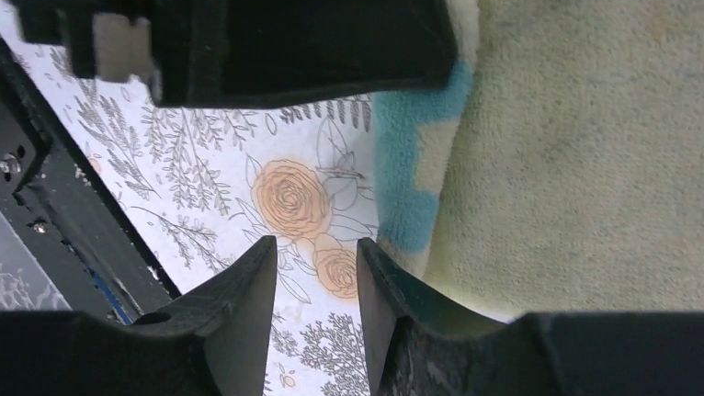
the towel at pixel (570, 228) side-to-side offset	7.8 centimetres to the right
